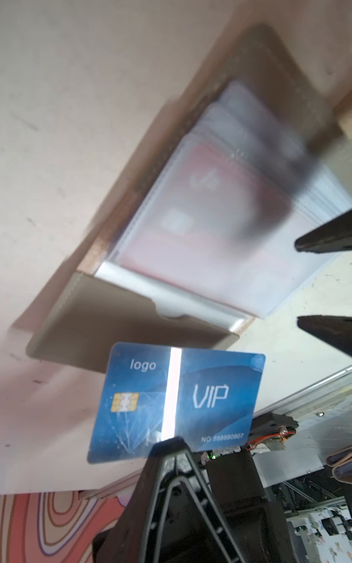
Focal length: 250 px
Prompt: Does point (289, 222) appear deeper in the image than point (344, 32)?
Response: yes

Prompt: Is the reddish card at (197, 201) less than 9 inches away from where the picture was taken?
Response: yes

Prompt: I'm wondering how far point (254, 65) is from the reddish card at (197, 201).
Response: Estimated: 1.6 inches.

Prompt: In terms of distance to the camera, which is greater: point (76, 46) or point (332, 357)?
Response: My answer is point (332, 357).

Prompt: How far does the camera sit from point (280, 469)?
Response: Looks like 23.4 inches.

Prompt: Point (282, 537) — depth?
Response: Point (282, 537) sits about 10.4 inches away.

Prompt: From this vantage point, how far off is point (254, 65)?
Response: 2.9 inches.

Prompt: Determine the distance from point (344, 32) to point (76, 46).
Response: They're about 2.9 inches apart.

